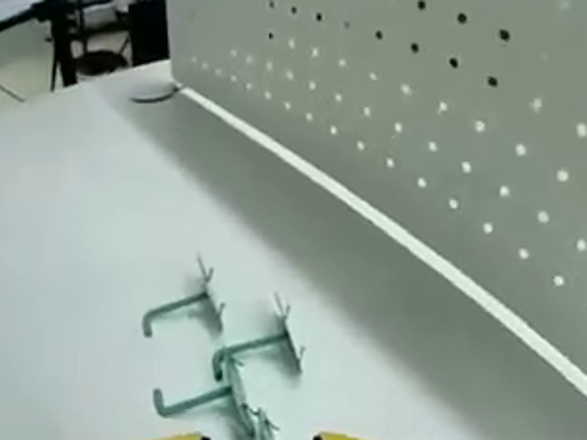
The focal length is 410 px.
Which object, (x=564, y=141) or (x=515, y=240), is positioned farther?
(x=515, y=240)

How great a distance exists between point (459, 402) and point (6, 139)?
1.541ft

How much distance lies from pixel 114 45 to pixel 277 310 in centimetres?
379.4

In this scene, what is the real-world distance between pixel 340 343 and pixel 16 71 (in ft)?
12.924

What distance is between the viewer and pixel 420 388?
0.188 metres

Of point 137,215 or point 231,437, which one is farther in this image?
point 137,215

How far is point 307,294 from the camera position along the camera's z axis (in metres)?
0.232

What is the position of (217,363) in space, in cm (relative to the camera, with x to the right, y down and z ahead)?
(-3.6, 7.0, 18.9)

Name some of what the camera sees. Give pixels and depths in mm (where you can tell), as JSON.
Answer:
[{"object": "white counter", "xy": [0, 349], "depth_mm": 176}, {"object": "green hooks", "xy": [219, 365]}]

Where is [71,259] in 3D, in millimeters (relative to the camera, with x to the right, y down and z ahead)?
(-142, 24, 236)

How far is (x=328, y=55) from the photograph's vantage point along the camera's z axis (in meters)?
0.262

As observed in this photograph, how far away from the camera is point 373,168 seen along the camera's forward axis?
0.895 ft

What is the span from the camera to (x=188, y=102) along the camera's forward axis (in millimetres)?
430

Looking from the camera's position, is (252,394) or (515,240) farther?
(515,240)

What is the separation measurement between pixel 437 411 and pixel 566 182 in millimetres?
129

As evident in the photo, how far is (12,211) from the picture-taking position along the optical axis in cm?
26.9

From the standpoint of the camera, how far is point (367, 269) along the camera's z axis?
0.250 m

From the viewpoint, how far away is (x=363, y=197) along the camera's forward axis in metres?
0.290
